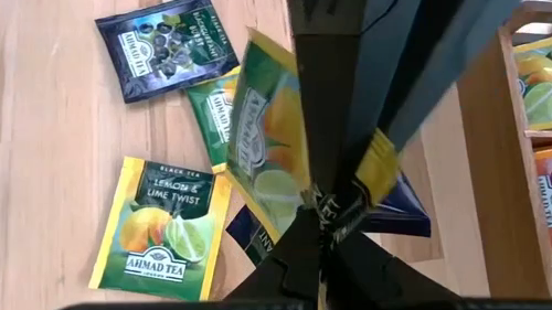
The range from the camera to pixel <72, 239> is 0.206 metres.
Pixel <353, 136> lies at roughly 0.075 metres from the camera.
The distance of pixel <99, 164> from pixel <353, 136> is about 0.188 metres.
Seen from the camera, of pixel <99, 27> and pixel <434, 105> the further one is pixel <99, 27>.
